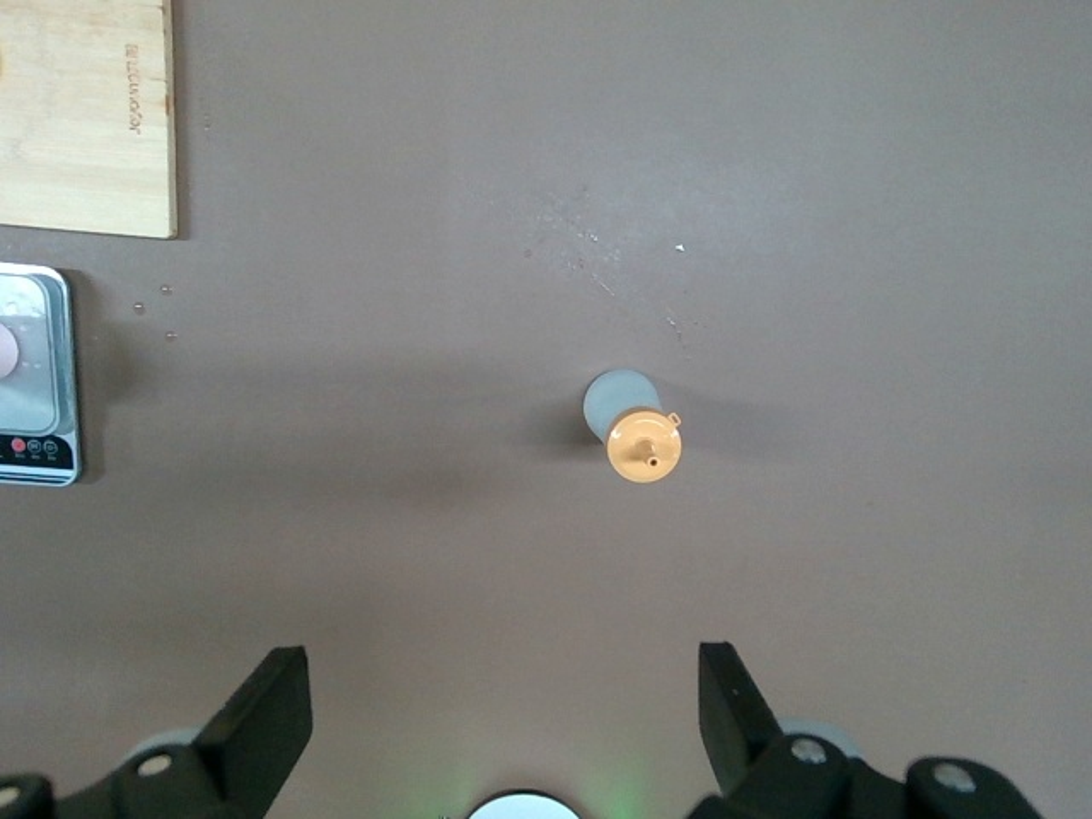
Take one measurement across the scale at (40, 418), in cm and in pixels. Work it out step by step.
Real size: about 20.3 cm
Edge pixels: (40, 267), (40, 483)
Size in pixels = 483 - 267 = 216 px
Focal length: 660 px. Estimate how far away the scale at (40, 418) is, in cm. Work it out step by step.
Distance = focal length * real size / size in pixels = 660 * 20.3 / 216 = 62.0 cm
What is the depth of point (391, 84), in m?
0.572
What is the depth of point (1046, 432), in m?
0.636
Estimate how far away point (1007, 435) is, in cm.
63.7
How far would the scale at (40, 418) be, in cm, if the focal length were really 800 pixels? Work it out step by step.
Distance = focal length * real size / size in pixels = 800 * 20.3 / 216 = 75.2 cm
